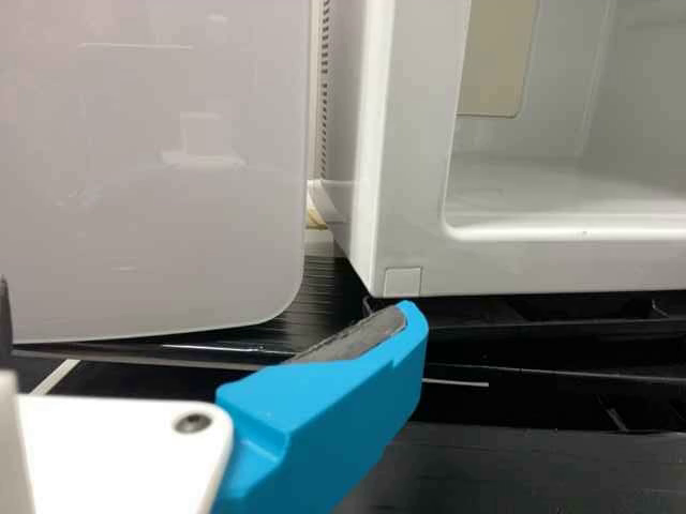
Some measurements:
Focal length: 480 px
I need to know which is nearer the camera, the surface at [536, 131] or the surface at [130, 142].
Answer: The surface at [130, 142] is in front.
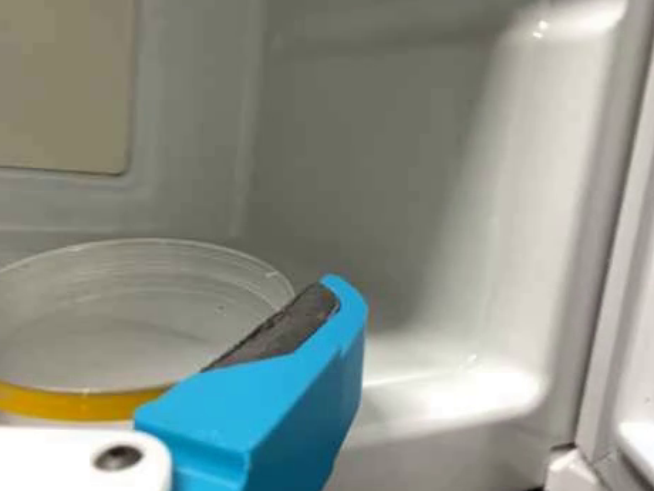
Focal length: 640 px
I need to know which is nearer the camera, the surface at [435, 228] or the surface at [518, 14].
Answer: The surface at [518, 14] is in front.
